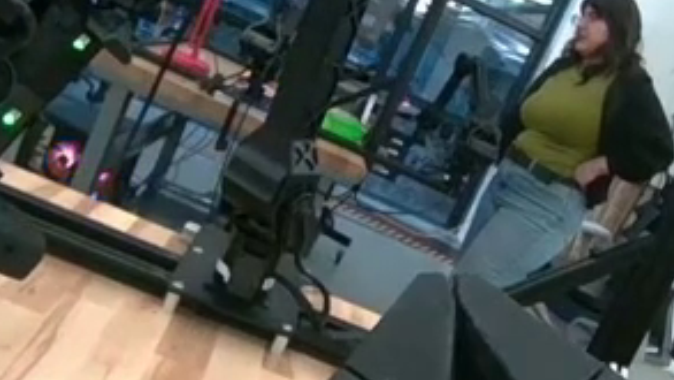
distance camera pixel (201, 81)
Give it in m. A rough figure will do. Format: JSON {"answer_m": 1.9}
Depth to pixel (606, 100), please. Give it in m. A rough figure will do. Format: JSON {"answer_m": 2.3}
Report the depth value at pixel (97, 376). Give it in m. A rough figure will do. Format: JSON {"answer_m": 0.5}
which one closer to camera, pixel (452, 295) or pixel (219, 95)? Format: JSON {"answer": "pixel (452, 295)"}
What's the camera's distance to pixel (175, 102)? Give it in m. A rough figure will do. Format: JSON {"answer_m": 1.8}
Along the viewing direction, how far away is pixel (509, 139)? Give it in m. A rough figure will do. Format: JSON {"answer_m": 2.4}
